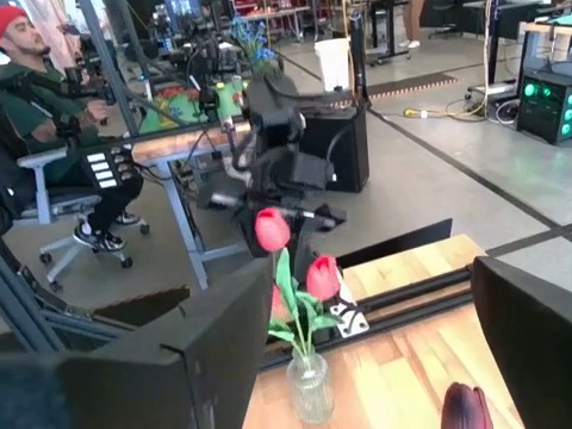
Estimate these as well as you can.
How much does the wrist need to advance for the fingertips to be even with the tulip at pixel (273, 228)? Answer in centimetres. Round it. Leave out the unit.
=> 32
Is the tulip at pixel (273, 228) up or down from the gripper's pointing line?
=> down
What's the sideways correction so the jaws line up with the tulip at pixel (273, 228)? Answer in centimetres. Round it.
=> 8 left
